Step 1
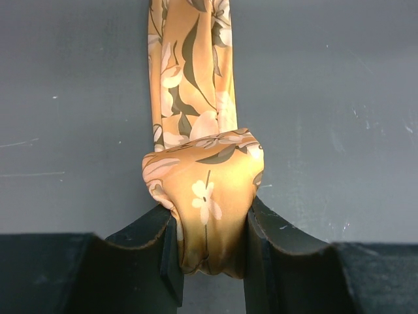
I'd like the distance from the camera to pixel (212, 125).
0.149m.
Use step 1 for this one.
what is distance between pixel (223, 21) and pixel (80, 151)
0.120m.
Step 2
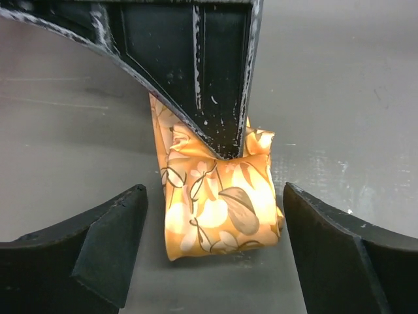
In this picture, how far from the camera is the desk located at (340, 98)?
0.176m.
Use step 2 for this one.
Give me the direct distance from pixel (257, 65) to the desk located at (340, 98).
0.062m.
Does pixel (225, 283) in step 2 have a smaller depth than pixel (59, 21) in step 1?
Yep.
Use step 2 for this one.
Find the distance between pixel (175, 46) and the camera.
0.106m.
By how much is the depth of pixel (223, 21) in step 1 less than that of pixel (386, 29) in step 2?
0.032m.
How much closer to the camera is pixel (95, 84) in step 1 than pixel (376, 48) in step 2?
0.029m.
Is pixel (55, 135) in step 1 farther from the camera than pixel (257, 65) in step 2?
Nope.
